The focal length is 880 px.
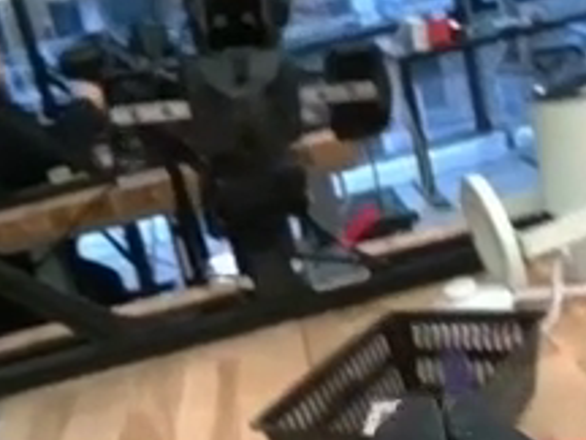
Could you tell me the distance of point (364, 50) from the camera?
1.975ft

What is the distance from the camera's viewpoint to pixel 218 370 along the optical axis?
687mm

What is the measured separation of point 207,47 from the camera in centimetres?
58.7

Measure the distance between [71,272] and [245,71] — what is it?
1.36 meters

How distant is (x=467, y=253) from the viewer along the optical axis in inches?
29.62

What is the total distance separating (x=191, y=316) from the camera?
2.548 feet

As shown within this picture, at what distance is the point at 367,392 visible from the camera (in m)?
0.52

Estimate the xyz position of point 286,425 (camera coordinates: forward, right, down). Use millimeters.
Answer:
(466, -3, 110)

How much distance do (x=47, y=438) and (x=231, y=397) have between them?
5.48 inches

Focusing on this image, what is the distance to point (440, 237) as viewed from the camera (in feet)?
2.66

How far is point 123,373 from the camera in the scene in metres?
0.73

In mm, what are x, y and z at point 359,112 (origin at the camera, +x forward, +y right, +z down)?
(588, 45, -70)

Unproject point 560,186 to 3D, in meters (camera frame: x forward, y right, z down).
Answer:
(0.647, 0.200, -0.025)

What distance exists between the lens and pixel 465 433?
0.09 meters
